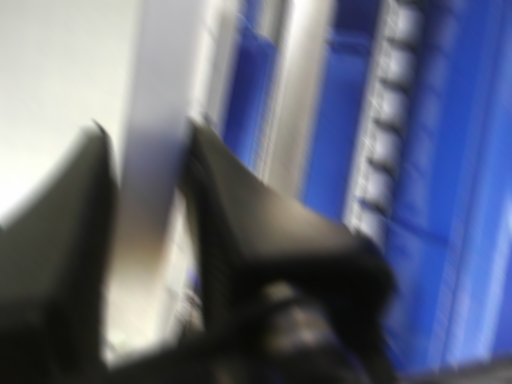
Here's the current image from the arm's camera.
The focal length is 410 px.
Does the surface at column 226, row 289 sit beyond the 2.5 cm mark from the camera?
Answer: Yes.
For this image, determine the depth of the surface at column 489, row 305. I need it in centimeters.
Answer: 19.5 cm.
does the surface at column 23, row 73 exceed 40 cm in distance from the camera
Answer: No.
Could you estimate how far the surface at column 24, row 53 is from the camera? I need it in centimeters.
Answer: 25.1 cm.
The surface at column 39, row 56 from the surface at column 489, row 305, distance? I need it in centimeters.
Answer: 28.4 cm.
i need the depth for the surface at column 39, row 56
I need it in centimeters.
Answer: 25.3 cm.
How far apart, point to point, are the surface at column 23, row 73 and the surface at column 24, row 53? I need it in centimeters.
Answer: 1.2 cm.
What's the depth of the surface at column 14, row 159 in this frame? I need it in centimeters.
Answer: 25.9 cm.
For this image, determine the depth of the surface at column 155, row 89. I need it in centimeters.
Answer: 10.3 cm.
